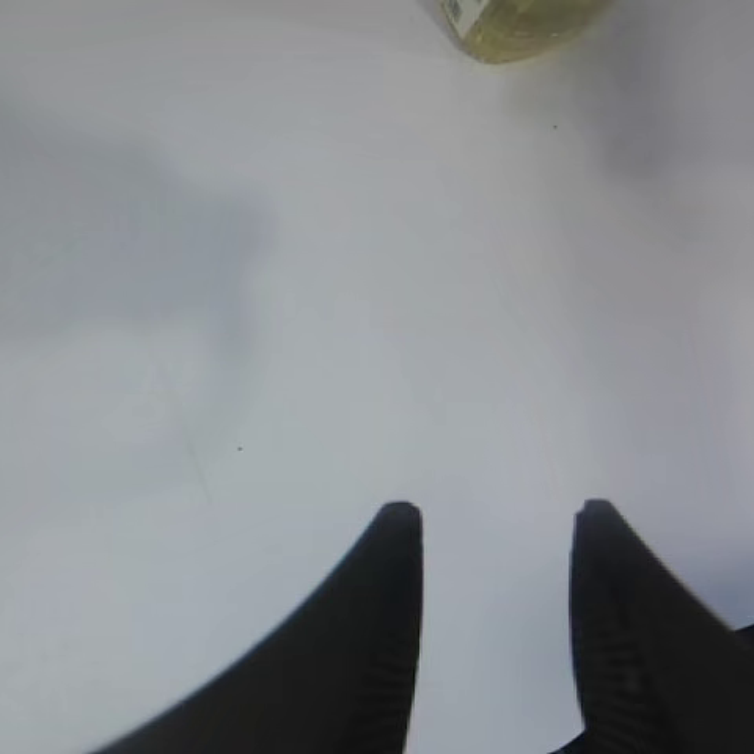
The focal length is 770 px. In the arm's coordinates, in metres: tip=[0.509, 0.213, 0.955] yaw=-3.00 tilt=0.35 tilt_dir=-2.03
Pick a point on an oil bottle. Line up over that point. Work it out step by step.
Oil bottle: pixel (495, 30)
Where the gripper would land: (398, 392)
Gap right in the image ≈ 0.032 m
Gap up in the image ≈ 0.130 m
Image right, in the arm's axes = (cos(yaw), sin(yaw)) = (cos(-3.00), sin(-3.00)) = (-0.990, -0.141)
Image up, in the arm's axes = (-sin(yaw), cos(yaw)) = (0.141, -0.990)
Move = gap right * image right + gap up * image up = 0.032 * (-0.990, -0.141) + 0.130 * (0.141, -0.990) = (-0.013, -0.133) m
New position = tip + move = (0.509, 0.213) + (-0.013, -0.133) = (0.496, 0.080) m
Distance to move = sqrt((-0.013)^2 + (-0.133)^2) = 0.134 m
Lined up to begin with (within 0.02 m)? 0.134 >= 0.02, so no
